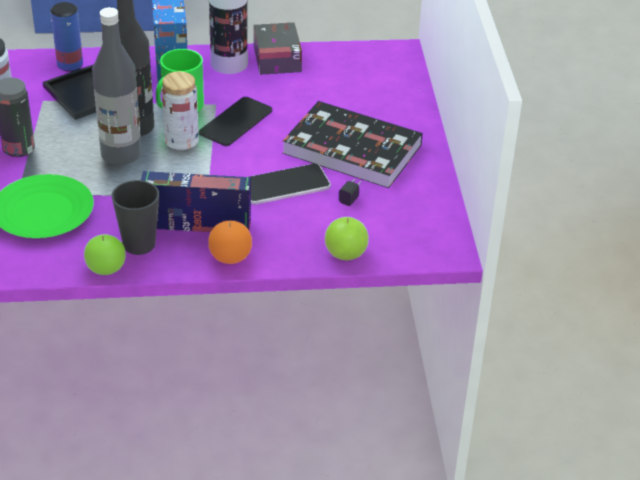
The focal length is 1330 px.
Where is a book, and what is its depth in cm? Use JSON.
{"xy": [352, 143], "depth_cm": 248.4}
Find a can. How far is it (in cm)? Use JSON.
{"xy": [67, 36], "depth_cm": 263.3}
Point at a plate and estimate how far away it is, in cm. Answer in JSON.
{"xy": [44, 205], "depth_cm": 235.9}
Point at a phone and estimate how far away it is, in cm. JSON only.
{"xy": [235, 121], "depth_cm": 256.1}
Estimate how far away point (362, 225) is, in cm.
225.6
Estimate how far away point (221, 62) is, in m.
2.69
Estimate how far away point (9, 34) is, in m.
3.91
